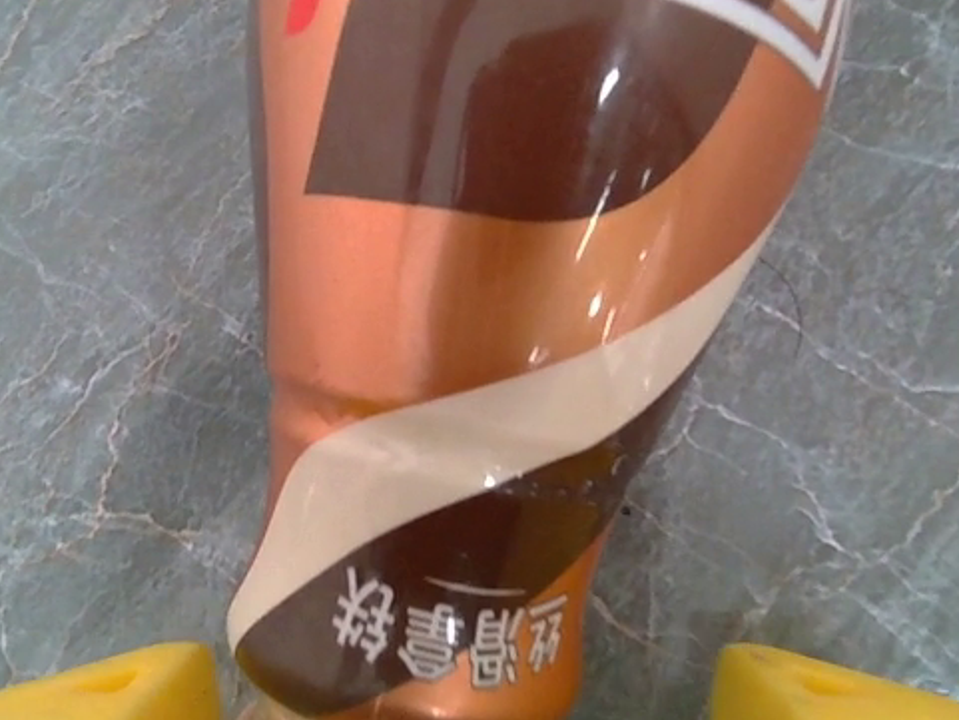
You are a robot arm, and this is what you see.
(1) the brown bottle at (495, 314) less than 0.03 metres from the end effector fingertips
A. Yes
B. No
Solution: B. No
